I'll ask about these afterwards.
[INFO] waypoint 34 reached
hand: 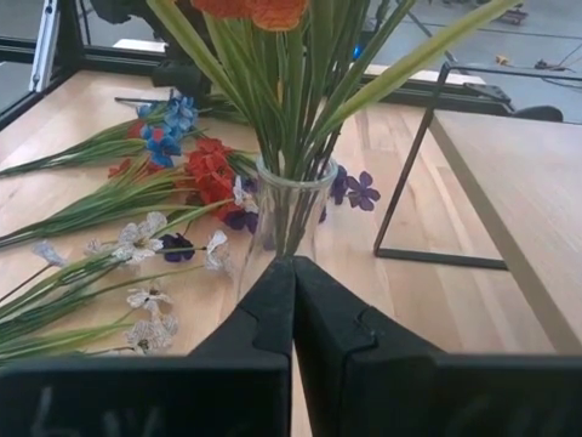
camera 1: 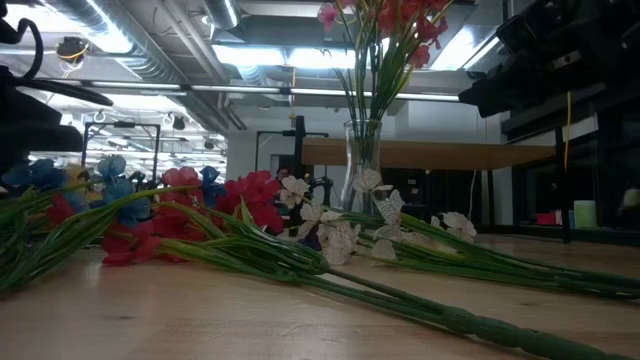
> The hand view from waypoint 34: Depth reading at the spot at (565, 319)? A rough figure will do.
149 mm
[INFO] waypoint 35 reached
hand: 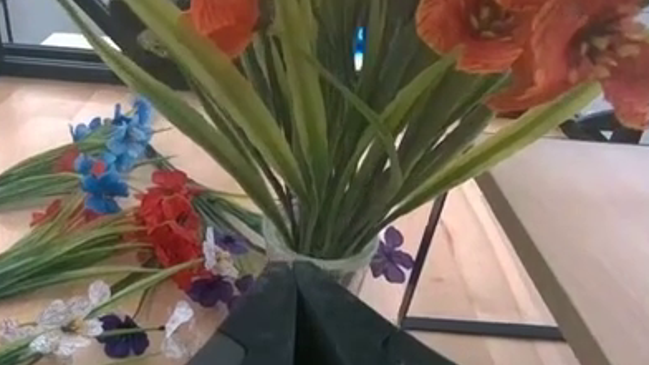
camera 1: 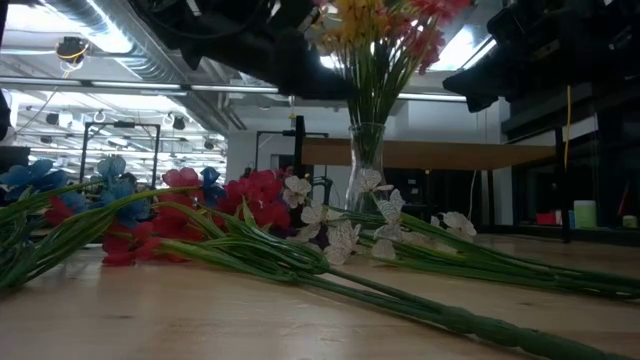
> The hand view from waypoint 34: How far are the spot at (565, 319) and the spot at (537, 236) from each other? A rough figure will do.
48 mm
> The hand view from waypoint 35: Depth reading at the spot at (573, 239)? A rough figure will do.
222 mm
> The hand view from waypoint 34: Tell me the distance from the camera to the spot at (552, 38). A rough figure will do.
4080 mm
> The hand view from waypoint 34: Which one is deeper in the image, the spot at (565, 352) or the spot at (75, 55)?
the spot at (75, 55)
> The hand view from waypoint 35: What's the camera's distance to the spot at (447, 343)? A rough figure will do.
366 mm
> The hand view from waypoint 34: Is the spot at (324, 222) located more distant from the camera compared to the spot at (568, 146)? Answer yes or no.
yes
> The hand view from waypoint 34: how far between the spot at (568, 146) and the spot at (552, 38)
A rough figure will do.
4818 mm
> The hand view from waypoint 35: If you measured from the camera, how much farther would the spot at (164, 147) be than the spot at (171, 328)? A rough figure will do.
240 mm
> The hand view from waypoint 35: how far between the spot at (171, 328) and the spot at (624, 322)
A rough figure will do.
217 mm
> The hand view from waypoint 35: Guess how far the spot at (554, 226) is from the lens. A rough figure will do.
229 mm
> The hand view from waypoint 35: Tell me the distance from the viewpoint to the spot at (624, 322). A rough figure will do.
184 mm
